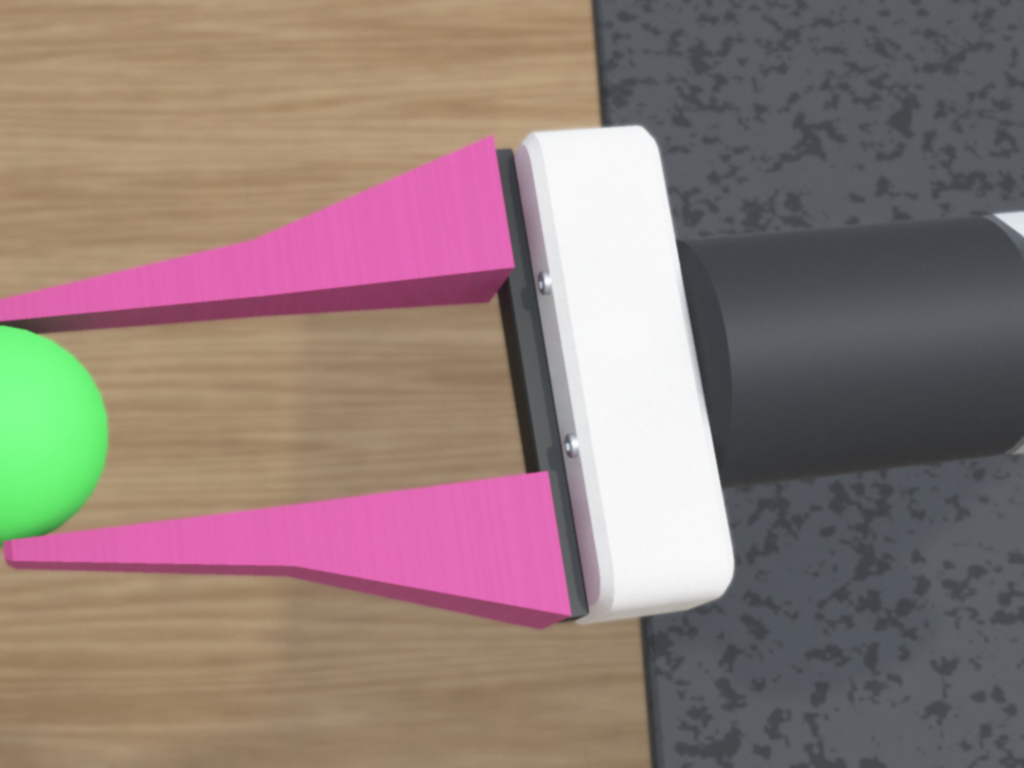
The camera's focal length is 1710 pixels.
Q: Give me the direct distance from the spot at pixel 551,609 to the spot at pixel 788,241. Report lengths in m. Just the number.
A: 0.1
Q: The spot at pixel 635,626 or the spot at pixel 218,85: which one is nearer the camera?
A: spot at pixel 635,626
Q: I'd like to know the distance between the spot at pixel 241,6 and the spot at pixel 218,85. Report lengths in m. Just the number.
A: 0.1
